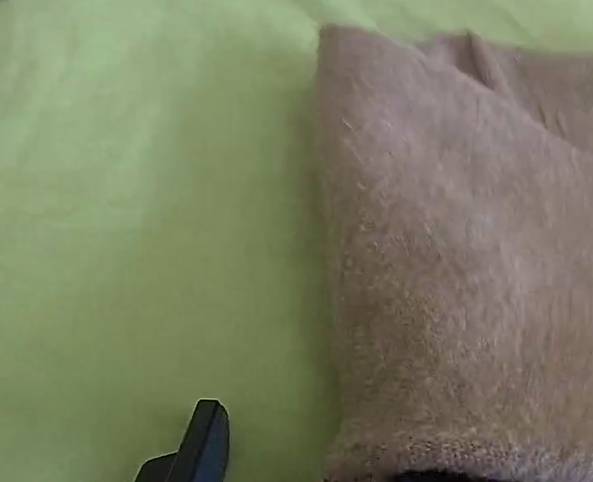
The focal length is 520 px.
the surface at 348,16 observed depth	22.5 centimeters.
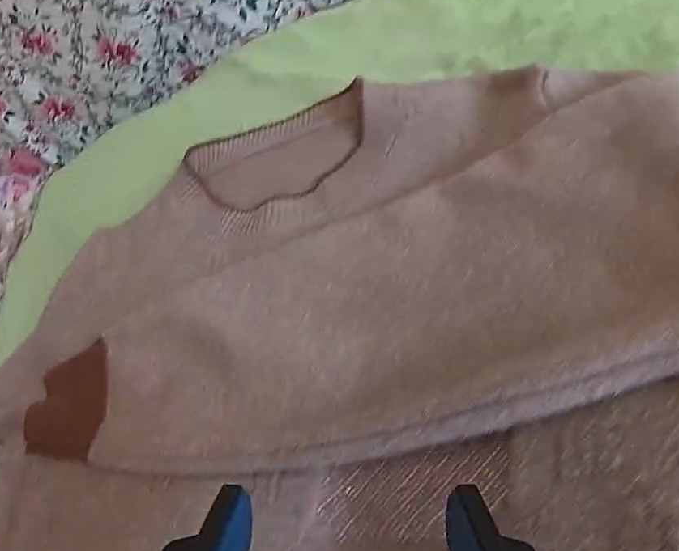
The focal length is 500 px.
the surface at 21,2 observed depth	39.7 centimeters.
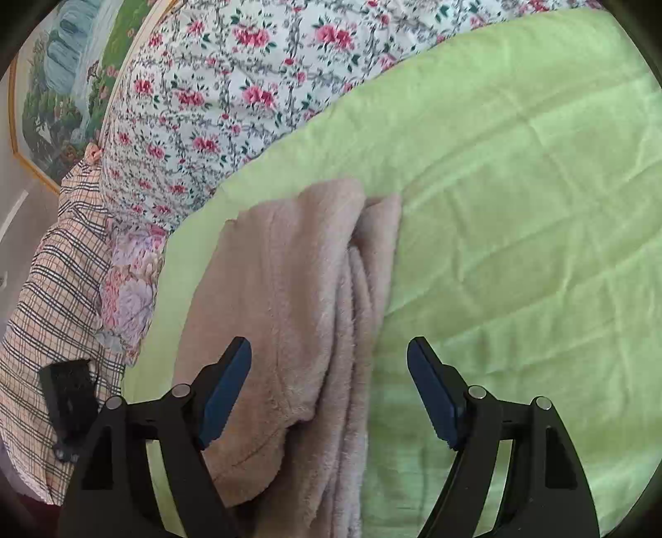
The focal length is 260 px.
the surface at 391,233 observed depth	17.9 centimeters.
